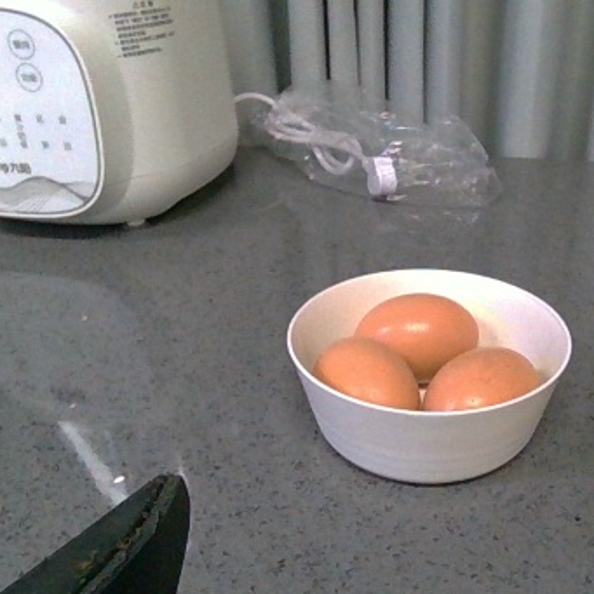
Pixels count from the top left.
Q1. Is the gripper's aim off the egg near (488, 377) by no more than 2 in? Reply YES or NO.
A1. NO.

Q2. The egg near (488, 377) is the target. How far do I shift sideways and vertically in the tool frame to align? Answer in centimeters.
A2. 2.5 cm to the right; 7.4 cm down.

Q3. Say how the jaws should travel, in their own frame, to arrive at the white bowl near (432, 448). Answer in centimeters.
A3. 0.3 cm to the right; 9.1 cm down; 12.5 cm forward.

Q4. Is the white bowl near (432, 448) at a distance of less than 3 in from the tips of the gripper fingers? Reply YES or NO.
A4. NO.

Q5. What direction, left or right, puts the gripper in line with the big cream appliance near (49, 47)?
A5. Left.

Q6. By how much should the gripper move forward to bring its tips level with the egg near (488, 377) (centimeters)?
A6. 14.7 cm.

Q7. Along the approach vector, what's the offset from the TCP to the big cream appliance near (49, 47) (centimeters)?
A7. 36.6 cm.

